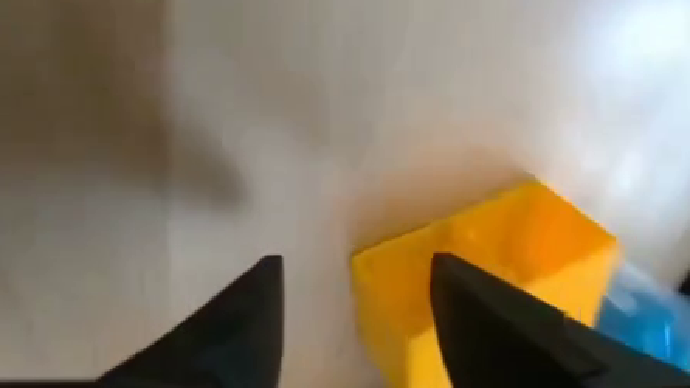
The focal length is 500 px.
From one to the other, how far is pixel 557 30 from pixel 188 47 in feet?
0.29

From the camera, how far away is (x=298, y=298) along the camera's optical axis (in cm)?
14.0

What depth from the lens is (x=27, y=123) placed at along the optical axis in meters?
0.08

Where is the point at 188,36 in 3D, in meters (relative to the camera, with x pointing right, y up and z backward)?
(-0.028, 0.028, -0.089)

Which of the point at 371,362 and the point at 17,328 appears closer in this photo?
the point at 17,328

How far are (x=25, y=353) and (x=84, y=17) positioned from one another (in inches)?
3.08

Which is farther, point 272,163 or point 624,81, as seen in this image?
point 624,81

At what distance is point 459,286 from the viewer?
0.294ft

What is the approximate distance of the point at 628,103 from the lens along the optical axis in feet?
0.51

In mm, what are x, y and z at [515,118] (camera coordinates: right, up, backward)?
(45, 20, -138)

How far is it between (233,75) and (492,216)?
8.7 cm

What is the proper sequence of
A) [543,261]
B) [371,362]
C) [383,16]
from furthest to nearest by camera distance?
[371,362], [543,261], [383,16]

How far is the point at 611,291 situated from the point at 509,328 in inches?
5.75

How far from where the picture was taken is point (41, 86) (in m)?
0.08

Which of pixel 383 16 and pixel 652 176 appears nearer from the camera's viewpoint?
pixel 383 16

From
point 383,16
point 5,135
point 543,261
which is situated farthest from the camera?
point 543,261

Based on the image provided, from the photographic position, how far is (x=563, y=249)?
0.14 m

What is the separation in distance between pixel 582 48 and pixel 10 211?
0.453 ft

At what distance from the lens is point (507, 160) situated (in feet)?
0.48

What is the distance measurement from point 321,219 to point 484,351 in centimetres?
5.7

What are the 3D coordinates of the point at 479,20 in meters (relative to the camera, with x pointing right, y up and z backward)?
(0.030, 0.039, -0.115)

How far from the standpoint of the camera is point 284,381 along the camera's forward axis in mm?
158

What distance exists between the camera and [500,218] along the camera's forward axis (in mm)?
148
